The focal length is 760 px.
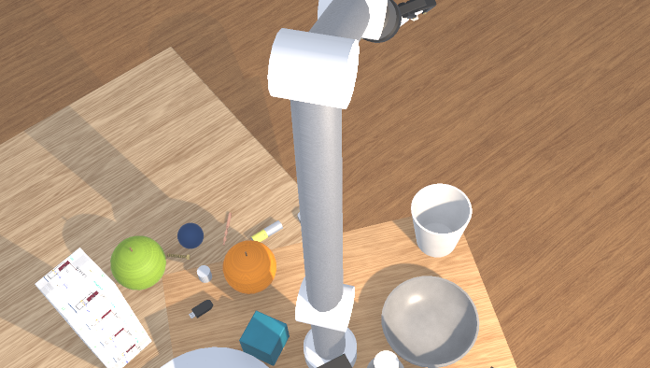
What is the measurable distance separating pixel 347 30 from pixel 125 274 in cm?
58.3

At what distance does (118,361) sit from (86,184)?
12.93 inches

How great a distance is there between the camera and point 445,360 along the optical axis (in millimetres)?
1043

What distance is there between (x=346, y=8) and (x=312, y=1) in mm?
1866

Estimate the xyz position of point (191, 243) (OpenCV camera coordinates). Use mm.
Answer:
(-200, 89, 1144)

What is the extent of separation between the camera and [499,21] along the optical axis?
7.952 ft

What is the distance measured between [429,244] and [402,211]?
964mm

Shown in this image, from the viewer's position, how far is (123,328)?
1.009 m

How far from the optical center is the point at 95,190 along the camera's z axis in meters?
1.237

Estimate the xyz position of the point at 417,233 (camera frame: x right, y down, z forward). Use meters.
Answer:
(0.134, 0.072, 1.106)

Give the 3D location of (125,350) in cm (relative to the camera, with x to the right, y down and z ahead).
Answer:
(-27.5, 23.0, 104.9)

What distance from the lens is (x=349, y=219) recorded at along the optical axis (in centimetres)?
205.9

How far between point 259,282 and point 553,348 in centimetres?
102.9

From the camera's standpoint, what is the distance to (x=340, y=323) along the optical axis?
0.897m

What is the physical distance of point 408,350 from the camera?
3.476ft

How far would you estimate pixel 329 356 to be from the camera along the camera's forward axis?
1.017 metres

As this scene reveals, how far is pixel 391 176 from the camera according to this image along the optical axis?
2.127 m
